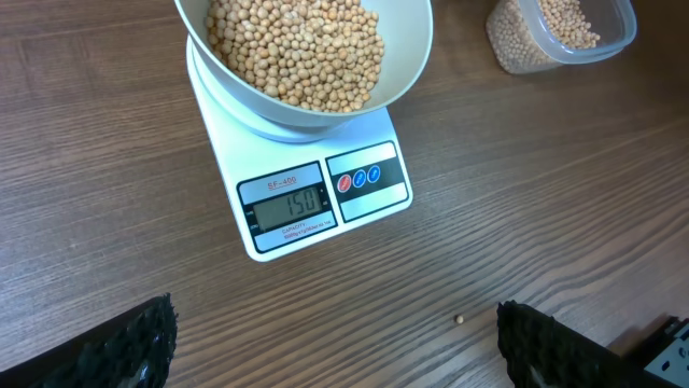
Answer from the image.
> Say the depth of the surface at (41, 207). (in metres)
About 0.227 m from the camera.
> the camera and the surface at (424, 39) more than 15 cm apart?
Yes
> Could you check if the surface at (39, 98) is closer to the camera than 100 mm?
No
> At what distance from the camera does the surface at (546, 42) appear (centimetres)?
33.7 cm.
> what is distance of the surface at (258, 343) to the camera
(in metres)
Estimated at 0.260 m.
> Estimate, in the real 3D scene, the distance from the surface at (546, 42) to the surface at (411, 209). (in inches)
Estimated: 8.3 in.
